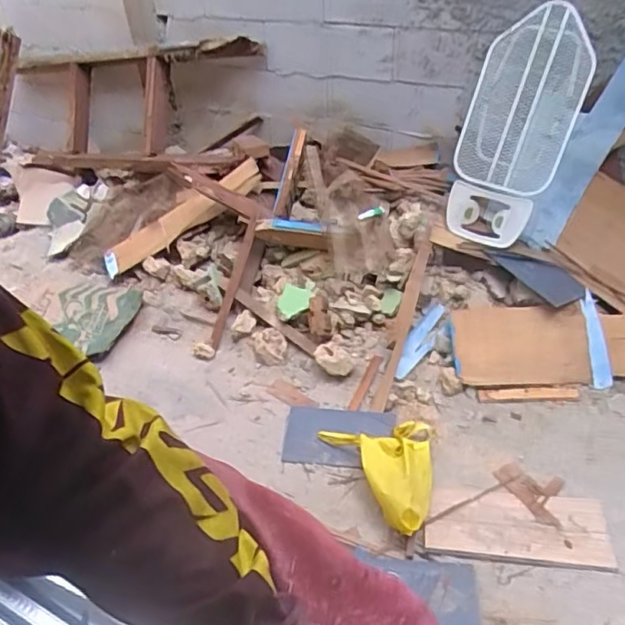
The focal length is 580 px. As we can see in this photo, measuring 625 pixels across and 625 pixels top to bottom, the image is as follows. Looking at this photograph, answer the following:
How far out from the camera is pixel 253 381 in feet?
6.753

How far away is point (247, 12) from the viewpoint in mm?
2476

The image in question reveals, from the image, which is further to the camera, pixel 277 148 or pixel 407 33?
pixel 277 148

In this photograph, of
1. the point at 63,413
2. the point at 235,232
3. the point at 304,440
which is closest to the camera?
the point at 63,413

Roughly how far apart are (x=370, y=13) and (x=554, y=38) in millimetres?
692

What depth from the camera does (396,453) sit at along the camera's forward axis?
66.72 inches

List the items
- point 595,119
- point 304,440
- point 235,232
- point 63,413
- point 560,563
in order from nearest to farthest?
point 63,413 → point 560,563 → point 304,440 → point 595,119 → point 235,232

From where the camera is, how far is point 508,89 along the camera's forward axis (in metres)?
2.123

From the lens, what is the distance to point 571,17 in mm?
2014

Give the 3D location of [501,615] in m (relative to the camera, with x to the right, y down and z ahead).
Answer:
(0.443, 0.711, 1.354)

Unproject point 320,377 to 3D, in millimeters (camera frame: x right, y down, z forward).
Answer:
(28, 230, 2025)

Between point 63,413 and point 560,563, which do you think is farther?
point 560,563

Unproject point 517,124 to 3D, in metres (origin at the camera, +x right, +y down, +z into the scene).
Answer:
(0.745, -0.684, 2.099)

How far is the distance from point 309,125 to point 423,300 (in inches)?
37.48

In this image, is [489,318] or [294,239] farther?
[294,239]

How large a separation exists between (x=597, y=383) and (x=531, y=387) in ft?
0.665

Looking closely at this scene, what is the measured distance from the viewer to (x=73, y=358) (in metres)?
0.374

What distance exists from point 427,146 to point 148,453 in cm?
223.5

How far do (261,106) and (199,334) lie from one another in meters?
1.090

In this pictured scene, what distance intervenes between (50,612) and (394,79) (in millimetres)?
2132

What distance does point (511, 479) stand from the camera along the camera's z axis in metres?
1.659

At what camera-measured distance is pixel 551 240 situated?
7.023 feet

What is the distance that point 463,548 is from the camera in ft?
4.904
